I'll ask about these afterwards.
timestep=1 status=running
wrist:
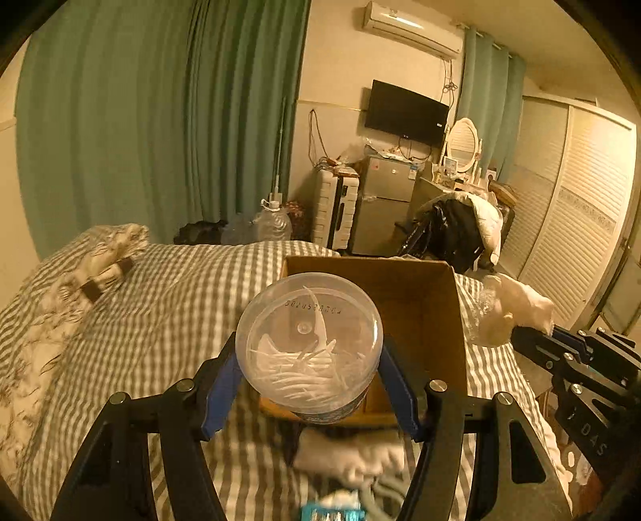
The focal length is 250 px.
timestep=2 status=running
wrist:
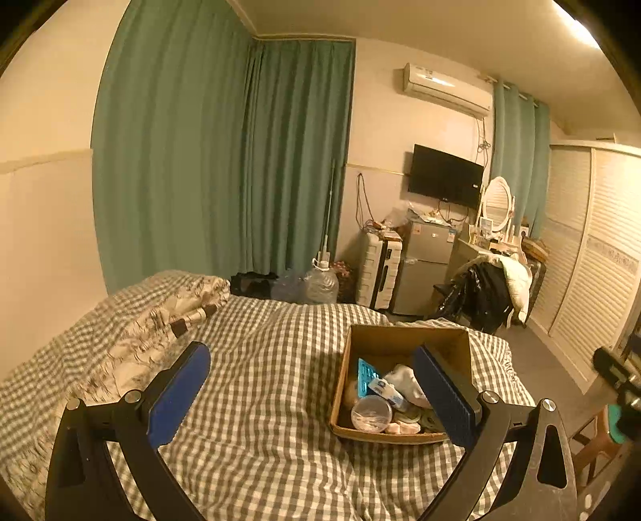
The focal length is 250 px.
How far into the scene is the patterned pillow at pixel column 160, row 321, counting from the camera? about 466 millimeters
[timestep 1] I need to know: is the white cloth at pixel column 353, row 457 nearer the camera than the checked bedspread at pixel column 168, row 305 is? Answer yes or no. yes
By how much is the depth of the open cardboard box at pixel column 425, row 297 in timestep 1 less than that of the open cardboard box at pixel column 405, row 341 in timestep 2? 75 millimeters
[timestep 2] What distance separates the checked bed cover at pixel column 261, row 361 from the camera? about 445 millimeters
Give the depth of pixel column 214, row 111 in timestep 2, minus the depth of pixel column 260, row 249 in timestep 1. 871 millimeters
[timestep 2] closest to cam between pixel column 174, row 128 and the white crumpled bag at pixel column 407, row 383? the white crumpled bag at pixel column 407, row 383
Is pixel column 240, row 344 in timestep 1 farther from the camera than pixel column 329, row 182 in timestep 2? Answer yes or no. no
